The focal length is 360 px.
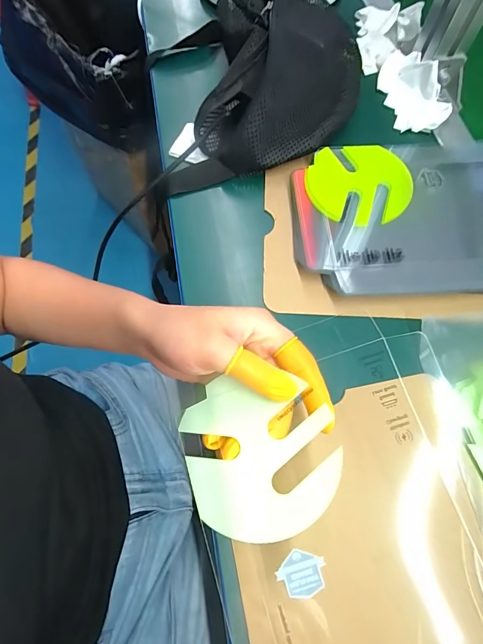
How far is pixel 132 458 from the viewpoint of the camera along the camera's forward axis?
0.356m

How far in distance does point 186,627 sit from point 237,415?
27.9cm

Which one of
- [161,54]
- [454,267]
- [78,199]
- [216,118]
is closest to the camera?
[454,267]

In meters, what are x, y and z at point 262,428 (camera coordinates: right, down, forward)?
(0.012, 0.065, 0.216)

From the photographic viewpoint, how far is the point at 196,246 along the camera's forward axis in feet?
1.135

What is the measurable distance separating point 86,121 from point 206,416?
2.721 feet

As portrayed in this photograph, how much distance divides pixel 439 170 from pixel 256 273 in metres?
0.205

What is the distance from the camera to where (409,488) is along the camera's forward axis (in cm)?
22.6

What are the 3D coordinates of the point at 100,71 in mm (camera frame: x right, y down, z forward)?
(-275, -485, 695)

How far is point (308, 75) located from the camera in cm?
36.9

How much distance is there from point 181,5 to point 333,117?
357mm

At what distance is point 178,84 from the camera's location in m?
0.446

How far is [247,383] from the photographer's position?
8.28 inches

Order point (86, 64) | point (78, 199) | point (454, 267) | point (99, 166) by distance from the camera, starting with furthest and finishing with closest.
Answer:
point (78, 199) > point (99, 166) > point (86, 64) > point (454, 267)

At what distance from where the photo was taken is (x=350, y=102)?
36.7 centimetres

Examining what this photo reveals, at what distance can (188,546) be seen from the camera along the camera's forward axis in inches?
15.33

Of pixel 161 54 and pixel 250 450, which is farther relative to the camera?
pixel 161 54

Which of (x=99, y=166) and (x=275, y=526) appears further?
(x=99, y=166)

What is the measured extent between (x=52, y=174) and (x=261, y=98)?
121.8cm

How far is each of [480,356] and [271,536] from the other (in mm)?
228

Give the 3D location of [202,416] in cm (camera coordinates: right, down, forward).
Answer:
(-2.4, 5.9, 22.1)

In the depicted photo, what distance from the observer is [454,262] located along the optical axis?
0.307m

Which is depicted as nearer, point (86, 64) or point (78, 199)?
point (86, 64)
